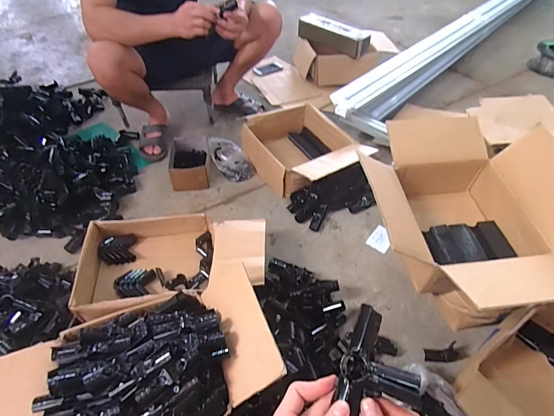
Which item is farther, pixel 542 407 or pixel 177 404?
pixel 542 407

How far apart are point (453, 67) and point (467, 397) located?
72.16 inches

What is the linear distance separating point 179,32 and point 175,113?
2.053 feet

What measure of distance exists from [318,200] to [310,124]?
0.415 metres

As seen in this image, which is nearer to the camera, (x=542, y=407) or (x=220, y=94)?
(x=542, y=407)

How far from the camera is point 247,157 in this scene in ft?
4.305

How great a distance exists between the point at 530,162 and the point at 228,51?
1.056 meters

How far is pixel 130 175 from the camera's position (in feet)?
4.167

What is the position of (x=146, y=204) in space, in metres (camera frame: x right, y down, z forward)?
(-0.455, -0.011, 1.196)

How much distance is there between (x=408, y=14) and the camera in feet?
7.996

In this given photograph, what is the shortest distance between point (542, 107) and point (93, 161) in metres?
1.687

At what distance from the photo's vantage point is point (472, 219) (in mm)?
935

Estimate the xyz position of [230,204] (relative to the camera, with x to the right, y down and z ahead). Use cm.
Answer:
(-16.2, -0.9, 120.0)

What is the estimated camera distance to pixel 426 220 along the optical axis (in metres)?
0.944

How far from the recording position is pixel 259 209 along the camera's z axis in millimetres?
1181

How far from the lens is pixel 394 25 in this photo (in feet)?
7.588

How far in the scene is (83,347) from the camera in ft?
2.139

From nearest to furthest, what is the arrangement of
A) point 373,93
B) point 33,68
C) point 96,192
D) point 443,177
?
1. point 443,177
2. point 96,192
3. point 373,93
4. point 33,68

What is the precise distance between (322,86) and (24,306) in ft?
4.914

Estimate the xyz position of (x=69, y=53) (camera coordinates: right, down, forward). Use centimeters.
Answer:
(-118.3, -87.4, 199.4)

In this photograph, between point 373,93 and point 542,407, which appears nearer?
point 542,407

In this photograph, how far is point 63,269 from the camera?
0.997m

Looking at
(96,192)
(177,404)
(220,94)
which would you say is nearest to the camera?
(177,404)
